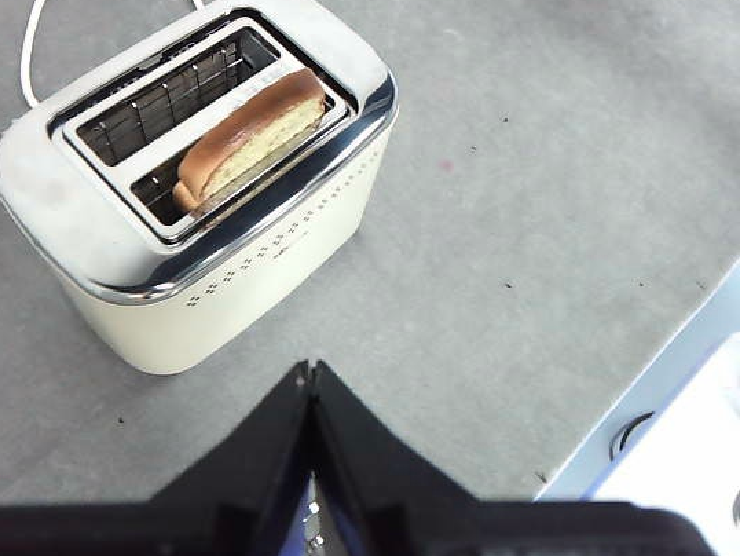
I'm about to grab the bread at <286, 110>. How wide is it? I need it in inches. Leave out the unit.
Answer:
1.2
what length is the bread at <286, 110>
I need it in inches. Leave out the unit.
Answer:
4.0
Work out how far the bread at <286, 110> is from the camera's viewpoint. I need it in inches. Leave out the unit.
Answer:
14.2
